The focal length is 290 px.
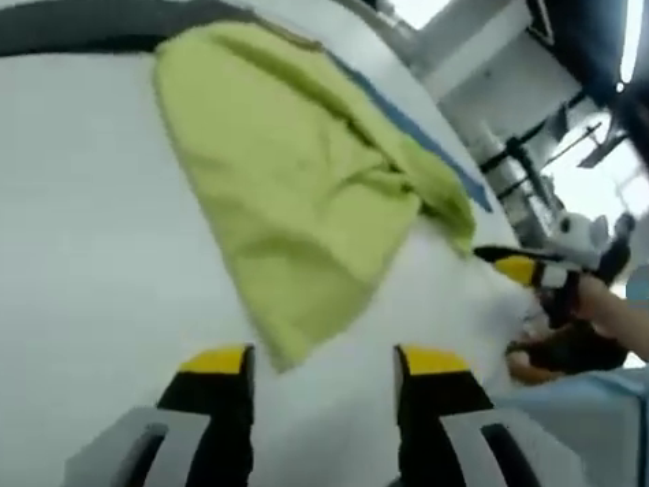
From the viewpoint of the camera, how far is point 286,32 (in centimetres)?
33.6

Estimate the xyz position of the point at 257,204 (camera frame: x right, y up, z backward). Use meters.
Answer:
(-0.037, 0.021, -0.156)

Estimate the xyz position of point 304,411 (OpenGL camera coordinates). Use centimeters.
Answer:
(-1.0, -8.6, -13.1)

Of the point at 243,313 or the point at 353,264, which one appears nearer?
the point at 243,313

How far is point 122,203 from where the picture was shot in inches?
4.66

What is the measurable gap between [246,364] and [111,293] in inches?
2.64

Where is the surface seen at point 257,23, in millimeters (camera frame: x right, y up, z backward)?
(-88, 287, -295)

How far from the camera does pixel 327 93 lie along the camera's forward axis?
0.272 metres

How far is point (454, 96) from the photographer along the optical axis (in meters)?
4.294

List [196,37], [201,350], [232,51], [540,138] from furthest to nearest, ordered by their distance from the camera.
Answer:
[540,138] > [232,51] > [196,37] > [201,350]

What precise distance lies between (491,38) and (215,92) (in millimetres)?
4838

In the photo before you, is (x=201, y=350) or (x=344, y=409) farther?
(x=344, y=409)

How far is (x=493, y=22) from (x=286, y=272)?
4777 mm

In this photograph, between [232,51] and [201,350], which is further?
[232,51]

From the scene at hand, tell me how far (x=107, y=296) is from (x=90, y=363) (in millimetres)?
31

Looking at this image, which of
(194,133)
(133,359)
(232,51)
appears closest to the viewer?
(133,359)

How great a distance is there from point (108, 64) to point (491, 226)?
0.609 metres

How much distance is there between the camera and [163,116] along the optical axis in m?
0.153

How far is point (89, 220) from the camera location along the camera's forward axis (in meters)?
0.103

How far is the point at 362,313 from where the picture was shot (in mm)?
187

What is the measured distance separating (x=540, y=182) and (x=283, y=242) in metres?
1.064

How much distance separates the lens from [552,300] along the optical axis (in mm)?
301

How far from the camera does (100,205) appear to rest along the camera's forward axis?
4.31 inches
